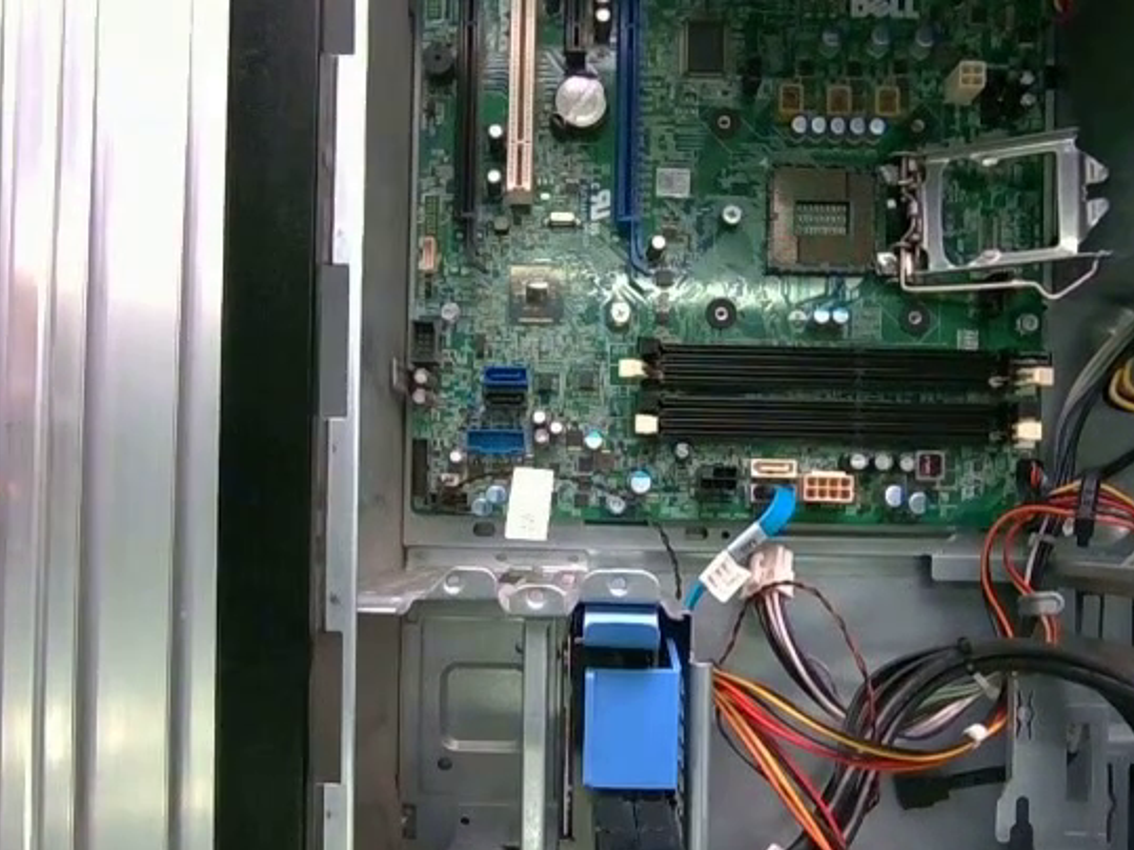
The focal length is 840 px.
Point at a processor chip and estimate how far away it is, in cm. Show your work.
Pixel: (821, 209)
Edges: (820, 271), (824, 168)
Size in pixels = √((824 - 820)² + (271 - 168)²) = 103 px
Physical size ≈ 4.0 cm
Distance = focal length · physical size / size in pixels = 840 · 4.0 / 103 = 32.6 cm
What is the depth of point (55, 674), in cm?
34.3
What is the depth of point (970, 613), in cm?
32.7
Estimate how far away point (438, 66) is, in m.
0.31
